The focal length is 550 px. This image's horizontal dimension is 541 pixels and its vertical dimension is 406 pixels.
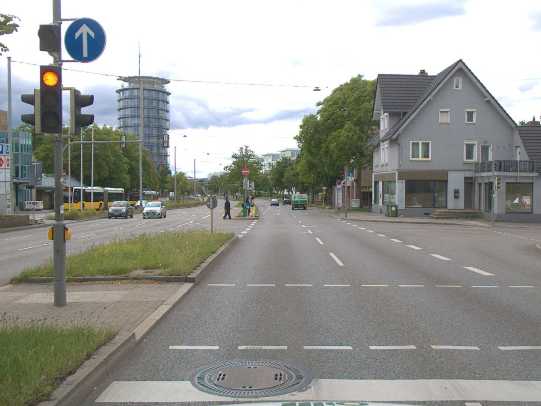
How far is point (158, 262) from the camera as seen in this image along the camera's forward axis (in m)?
11.0

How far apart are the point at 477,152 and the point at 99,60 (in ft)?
133

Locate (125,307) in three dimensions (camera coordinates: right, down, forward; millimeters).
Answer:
(-1994, 1379, 7661)

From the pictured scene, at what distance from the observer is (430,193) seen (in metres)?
48.1

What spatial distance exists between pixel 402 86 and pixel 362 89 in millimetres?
13189

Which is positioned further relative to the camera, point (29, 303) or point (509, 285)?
point (509, 285)

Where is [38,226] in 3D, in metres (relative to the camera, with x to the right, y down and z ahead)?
(-14.57, 1.38, 35.10)

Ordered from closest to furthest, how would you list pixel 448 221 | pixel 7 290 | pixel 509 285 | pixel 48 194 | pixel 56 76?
pixel 56 76 → pixel 7 290 → pixel 509 285 → pixel 448 221 → pixel 48 194

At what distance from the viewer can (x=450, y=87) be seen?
142 ft

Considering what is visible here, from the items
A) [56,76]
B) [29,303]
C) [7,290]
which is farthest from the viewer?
[7,290]

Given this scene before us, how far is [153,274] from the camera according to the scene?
10102 mm

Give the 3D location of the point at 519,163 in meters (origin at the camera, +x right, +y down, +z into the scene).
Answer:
(18.13, -2.73, 38.92)

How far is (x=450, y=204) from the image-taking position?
43.4 m

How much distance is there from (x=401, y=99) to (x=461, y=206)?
33.8 ft

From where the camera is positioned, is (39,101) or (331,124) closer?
(39,101)

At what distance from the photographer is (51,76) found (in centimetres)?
746

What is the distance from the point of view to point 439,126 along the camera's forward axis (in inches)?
1704

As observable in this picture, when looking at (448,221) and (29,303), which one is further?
(448,221)

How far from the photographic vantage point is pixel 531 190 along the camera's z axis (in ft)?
132

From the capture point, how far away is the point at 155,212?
4944 cm

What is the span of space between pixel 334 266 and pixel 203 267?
324 centimetres

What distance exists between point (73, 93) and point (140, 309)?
117 inches

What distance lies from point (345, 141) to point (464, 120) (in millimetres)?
16305
